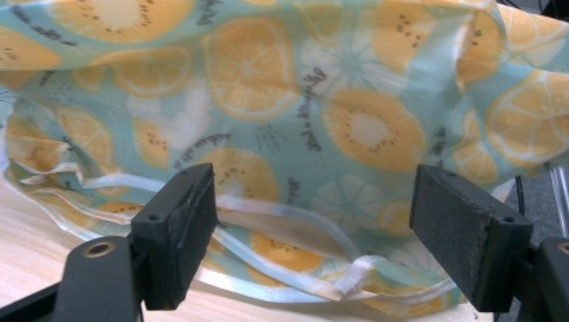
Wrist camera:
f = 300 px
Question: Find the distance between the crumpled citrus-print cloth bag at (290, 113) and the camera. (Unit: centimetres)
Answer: 12.7 centimeters

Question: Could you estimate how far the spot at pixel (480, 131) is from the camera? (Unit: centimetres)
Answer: 12.0 centimeters

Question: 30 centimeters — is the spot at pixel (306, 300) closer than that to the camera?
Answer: Yes

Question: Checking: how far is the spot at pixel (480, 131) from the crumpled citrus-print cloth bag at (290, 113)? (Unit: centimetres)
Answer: 7.7 centimeters

